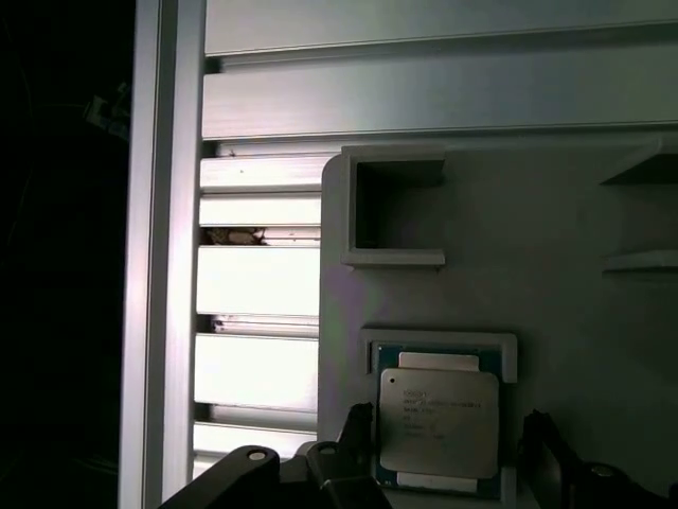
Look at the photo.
Q1. What's the distance from my viewpoint to the cpu seen at (439, 422)? Report lengths in millimetres.
A1. 149

Q2. Would you say the spot at pixel (245, 250) or the grey fixture plate seen at (550, 202) is farther from the camera?
A2. spot at pixel (245, 250)

Q3. What's the camera depth reading for the spot at pixel (545, 21)? Report lengths in millimetres.
A3. 166

Q4. From this vantage point, how far off is the spot at pixel (369, 167)? Report lengths in millimetres.
A4. 145

Q5. Say how far the cpu seen at (439, 422) is from the grey fixture plate seen at (550, 202). Report lengths in millimetres.
A5. 92

Q6. which one closer to camera, the spot at pixel (549, 333) or the spot at pixel (193, 391)?
A6. spot at pixel (549, 333)

